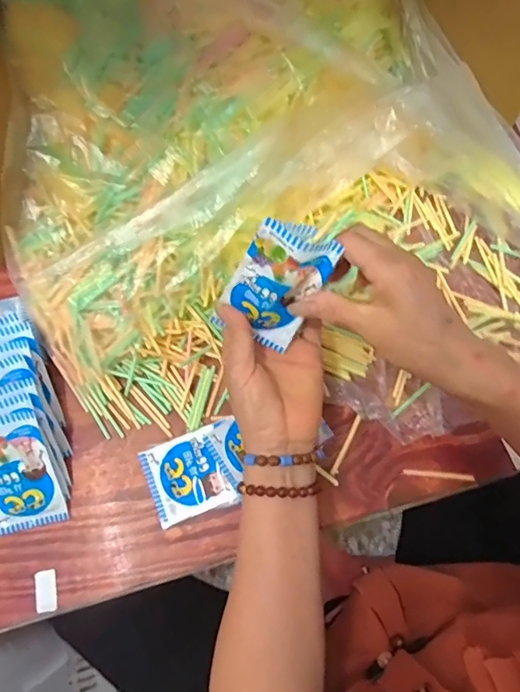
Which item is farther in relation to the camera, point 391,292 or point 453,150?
point 453,150

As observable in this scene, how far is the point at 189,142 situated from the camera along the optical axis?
455 millimetres

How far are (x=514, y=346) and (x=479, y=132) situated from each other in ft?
0.71

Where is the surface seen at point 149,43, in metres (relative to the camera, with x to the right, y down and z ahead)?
(-0.104, -0.285, 0.459)

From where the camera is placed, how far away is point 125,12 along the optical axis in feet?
1.50

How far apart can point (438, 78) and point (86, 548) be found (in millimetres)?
553

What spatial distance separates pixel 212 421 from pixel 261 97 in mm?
328

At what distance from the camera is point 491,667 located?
0.831ft

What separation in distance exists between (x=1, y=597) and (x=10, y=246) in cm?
31.5

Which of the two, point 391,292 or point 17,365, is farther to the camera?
point 17,365

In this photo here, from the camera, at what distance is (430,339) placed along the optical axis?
1.017 feet

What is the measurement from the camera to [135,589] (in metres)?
0.42

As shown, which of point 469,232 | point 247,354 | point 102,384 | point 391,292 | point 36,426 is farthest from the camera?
point 469,232

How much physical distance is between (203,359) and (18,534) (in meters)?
0.23

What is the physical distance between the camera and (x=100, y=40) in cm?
46.0

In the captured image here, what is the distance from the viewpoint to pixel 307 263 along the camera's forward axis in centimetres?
33.1

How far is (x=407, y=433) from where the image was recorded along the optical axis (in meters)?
0.45

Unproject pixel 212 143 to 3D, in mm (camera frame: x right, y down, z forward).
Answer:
(-45, -192, 460)

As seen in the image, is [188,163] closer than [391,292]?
No

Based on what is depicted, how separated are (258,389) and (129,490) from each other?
179 mm

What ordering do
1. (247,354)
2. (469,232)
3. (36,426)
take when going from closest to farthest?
(247,354)
(36,426)
(469,232)

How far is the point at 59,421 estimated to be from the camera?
1.506 feet

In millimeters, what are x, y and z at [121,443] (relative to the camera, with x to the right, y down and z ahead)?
(-131, 92, 459)
